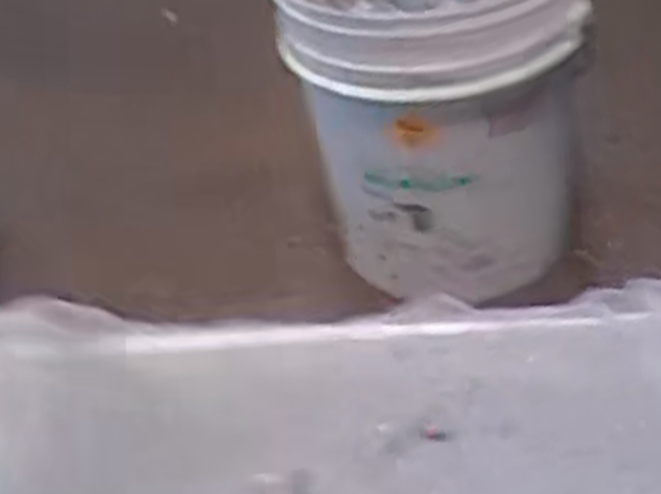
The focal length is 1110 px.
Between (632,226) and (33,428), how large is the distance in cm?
71.7

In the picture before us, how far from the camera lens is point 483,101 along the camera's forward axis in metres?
1.034

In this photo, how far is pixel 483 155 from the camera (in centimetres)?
109.5

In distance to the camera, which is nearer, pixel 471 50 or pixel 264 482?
pixel 264 482

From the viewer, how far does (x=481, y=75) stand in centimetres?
100.9

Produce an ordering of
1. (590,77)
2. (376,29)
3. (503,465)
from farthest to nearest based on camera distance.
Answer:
(590,77) > (376,29) > (503,465)

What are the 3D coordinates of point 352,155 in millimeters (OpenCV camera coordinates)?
(22, -89, 1074)

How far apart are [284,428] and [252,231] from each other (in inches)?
16.32

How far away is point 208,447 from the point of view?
90.9 cm

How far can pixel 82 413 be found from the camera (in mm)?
986

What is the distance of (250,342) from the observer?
1013mm

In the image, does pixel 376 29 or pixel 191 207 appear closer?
pixel 376 29

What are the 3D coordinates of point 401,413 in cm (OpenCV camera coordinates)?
(5.9, 13.7, 91.4)

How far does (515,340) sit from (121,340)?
352mm

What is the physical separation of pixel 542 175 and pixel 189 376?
1.423 feet

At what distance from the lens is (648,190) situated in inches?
51.15

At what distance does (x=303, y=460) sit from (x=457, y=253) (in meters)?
0.379

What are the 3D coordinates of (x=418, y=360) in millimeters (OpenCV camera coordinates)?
(76, 98, 956)

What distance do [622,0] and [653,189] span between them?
26.4cm

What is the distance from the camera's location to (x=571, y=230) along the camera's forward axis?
4.126 feet

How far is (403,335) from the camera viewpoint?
0.989 metres

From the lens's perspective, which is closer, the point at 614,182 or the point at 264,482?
the point at 264,482

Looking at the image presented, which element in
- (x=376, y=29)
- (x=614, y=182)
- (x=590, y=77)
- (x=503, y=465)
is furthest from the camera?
(x=614, y=182)
